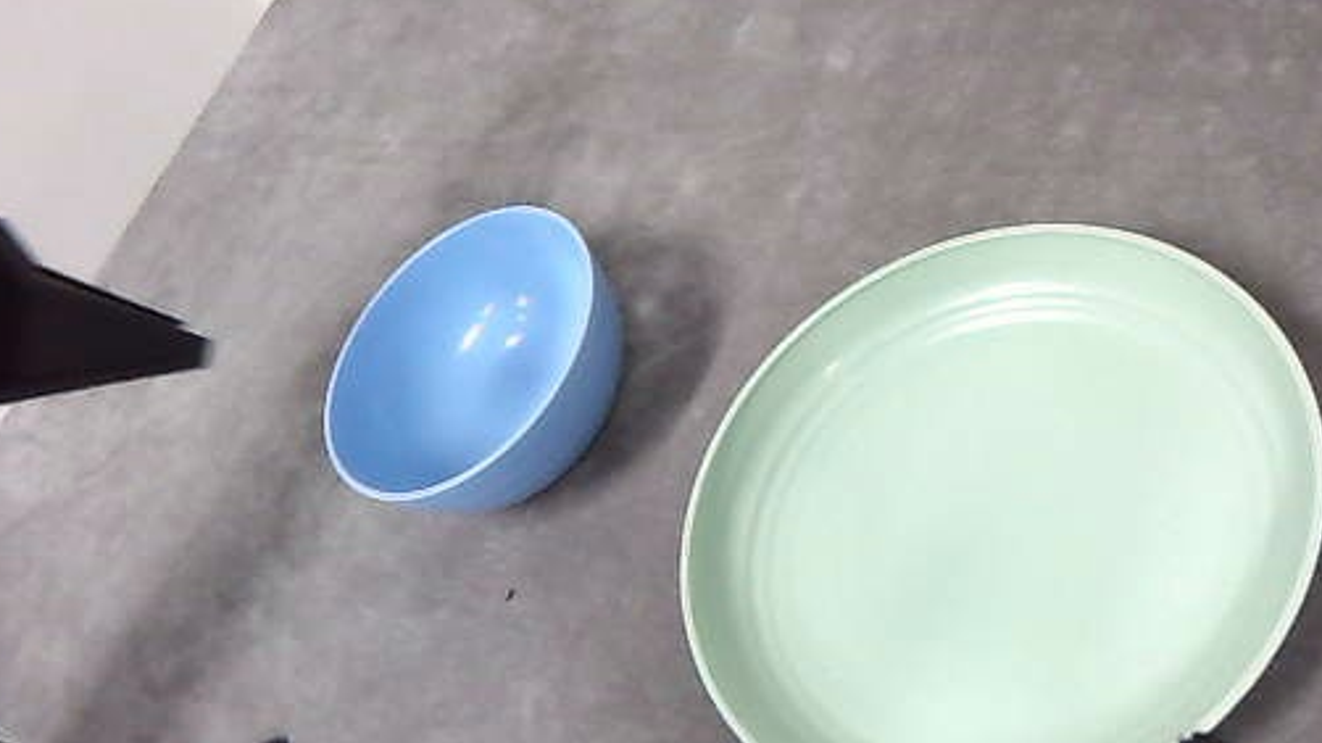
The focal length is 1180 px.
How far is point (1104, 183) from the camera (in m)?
0.41
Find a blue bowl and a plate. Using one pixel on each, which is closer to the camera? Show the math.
Blue bowl: at (480, 367), depth ≈ 52.2 cm
Plate: at (1007, 512), depth ≈ 37.0 cm
Comparison: 37.0 < 52.2
Closer: plate
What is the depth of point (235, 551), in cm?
57.5
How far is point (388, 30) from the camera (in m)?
0.73
